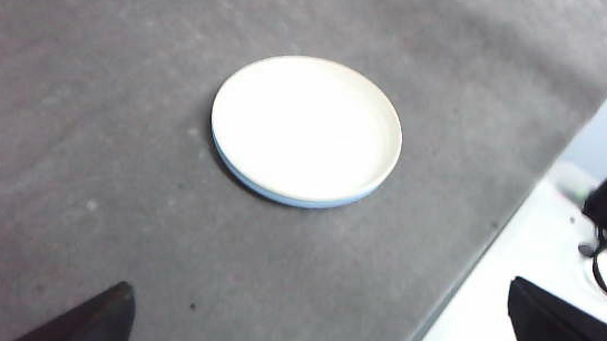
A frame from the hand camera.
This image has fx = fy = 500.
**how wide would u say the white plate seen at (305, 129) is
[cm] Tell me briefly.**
Around 20.8 cm across.

